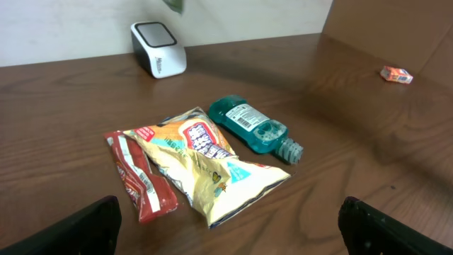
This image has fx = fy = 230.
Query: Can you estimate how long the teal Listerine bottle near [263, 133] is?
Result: 0.171 meters
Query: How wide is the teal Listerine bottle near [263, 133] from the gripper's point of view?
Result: 0.057 meters
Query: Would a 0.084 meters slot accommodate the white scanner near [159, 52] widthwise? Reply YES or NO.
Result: NO
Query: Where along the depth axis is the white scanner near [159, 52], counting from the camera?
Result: 0.491 meters
